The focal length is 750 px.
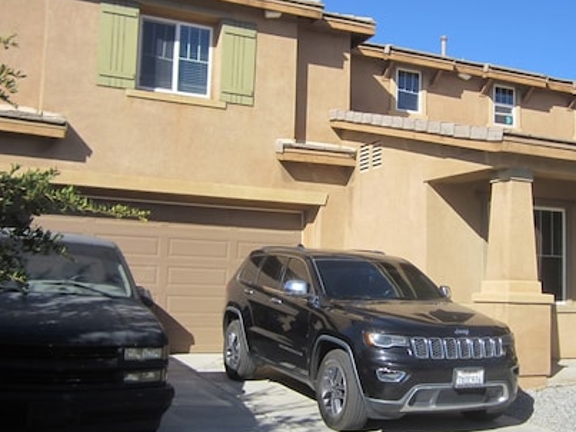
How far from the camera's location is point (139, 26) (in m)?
12.8

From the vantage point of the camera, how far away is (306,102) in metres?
13.9

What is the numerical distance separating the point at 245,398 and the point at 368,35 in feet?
26.7

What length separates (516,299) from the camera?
9484 millimetres

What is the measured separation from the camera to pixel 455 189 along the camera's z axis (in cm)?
1128

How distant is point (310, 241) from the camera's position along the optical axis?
13.4 metres

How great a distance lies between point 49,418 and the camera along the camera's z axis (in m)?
5.66

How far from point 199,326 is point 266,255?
3466 millimetres

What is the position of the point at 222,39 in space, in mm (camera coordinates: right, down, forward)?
(-1143, -3088, 13179)

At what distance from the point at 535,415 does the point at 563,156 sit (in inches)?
139

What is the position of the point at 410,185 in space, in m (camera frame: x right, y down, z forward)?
(1.90, -0.48, 11.46)

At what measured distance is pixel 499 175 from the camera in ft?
32.2

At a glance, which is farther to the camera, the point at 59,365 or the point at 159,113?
the point at 159,113

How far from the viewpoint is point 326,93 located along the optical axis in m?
14.1

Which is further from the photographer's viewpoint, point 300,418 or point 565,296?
point 565,296

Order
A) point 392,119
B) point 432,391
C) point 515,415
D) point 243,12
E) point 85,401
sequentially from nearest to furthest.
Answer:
point 85,401
point 432,391
point 515,415
point 392,119
point 243,12

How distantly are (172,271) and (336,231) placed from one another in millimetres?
2979

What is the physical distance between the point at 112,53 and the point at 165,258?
3.48 m

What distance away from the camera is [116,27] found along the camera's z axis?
12577 mm

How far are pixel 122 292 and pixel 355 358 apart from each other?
2.39 metres

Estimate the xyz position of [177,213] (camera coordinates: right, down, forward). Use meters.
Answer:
(-1.86, -0.04, 12.85)

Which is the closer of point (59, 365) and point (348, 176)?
point (59, 365)

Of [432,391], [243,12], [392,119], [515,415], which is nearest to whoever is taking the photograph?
[432,391]
